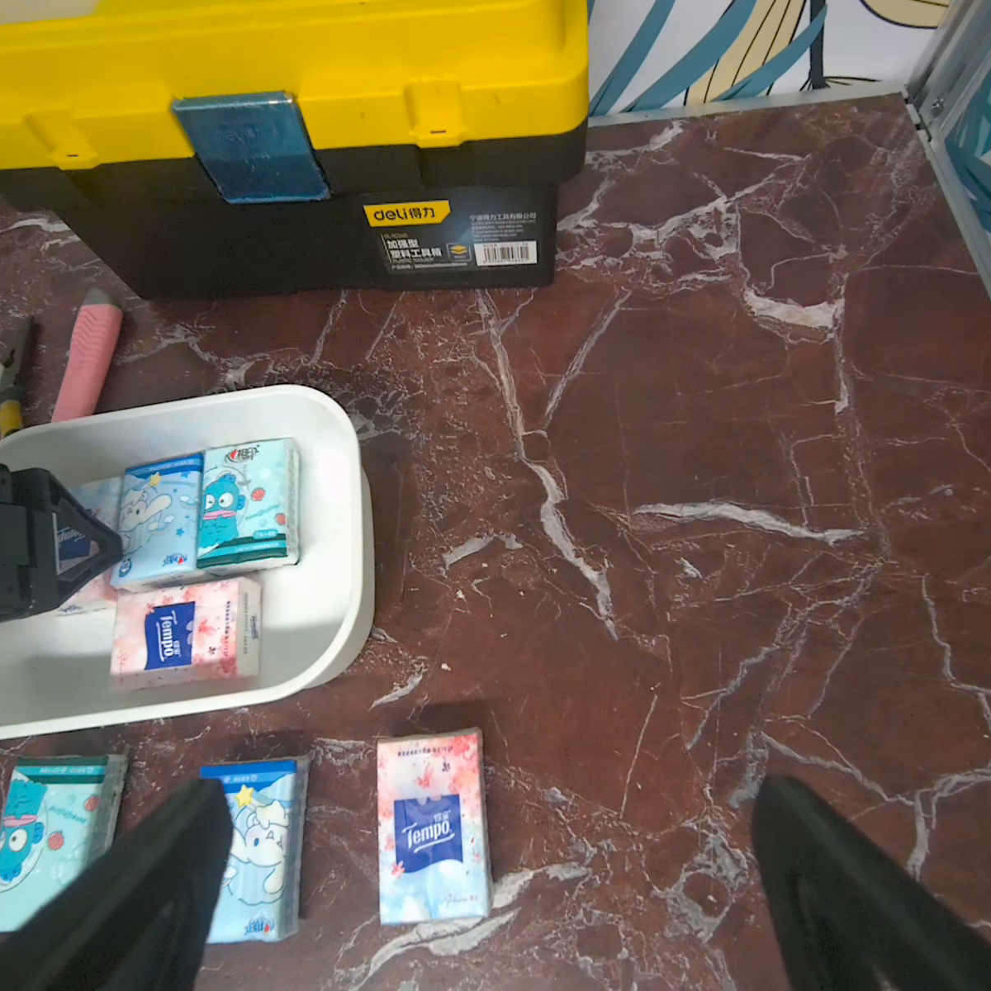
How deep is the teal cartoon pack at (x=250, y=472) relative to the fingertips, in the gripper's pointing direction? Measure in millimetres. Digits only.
250
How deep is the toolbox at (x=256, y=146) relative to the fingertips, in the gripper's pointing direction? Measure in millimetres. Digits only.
281
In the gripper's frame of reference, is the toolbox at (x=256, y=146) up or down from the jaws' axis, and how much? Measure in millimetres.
up: 108
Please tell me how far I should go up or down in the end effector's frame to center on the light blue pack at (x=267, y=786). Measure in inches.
down: 7
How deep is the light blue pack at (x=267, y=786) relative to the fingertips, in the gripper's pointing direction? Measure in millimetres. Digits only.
130
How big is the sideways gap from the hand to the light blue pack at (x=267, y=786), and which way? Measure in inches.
left: 5
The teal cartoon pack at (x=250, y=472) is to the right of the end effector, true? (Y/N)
N.
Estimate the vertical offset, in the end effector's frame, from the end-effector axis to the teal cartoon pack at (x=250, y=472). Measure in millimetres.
down: 58
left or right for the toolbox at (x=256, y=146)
left
